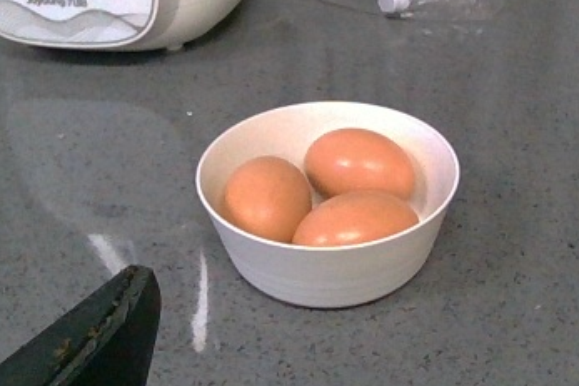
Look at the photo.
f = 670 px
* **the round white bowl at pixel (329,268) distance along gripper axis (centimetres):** 12
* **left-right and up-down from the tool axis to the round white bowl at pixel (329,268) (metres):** 0.02 to the left, 0.11 down
